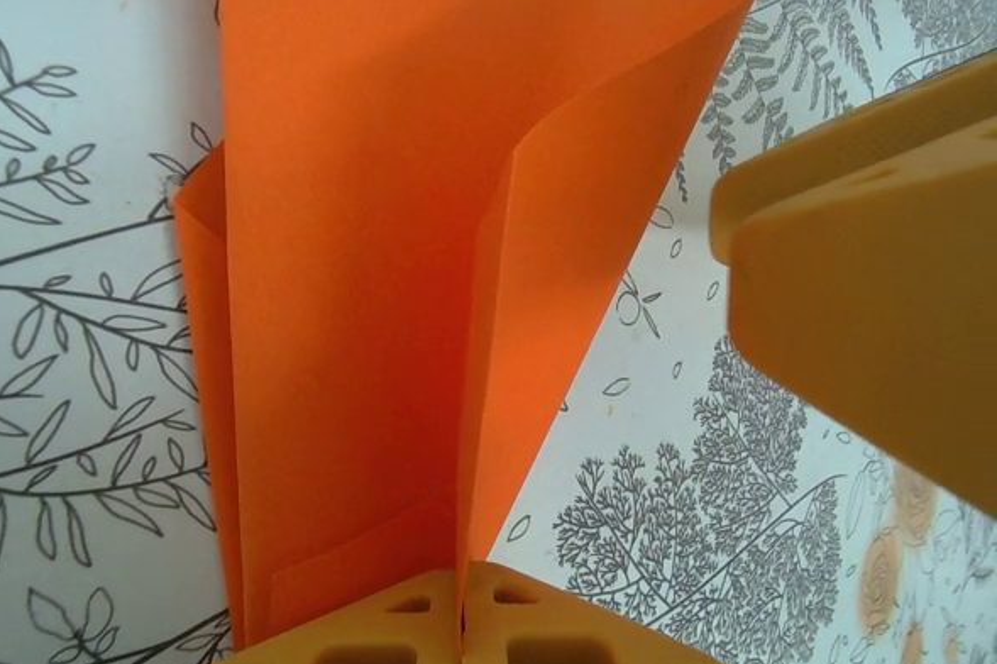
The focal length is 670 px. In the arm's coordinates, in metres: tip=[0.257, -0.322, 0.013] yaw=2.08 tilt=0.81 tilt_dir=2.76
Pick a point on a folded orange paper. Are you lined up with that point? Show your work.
Folded orange paper: pixel (371, 249)
Going straight down, the gripper lands at: (439, 590)
Error right in the picture ≈ -0.013 m
Error up in the picture ≈ 0.048 m
Picture right, in the arm's axes = (cos(yaw), sin(yaw)) = (cos(2.08), sin(2.08)) = (-0.487, 0.873)
Picture up, in the arm's axes = (-sin(yaw), cos(yaw)) = (-0.873, -0.487)
Move = error right * picture right + error up * picture up = -0.013 * (-0.487, 0.873) + 0.048 * (-0.873, -0.487) = (-0.036, -0.035) m
Goal = tip + move = (0.257, -0.322) + (-0.036, -0.035) = (0.221, -0.357) m
Length of the move = sqrt((-0.036)^2 + (-0.035)^2) = 0.050 m
Lined up (within 0.02 m)? 0.050 >= 0.02, so no
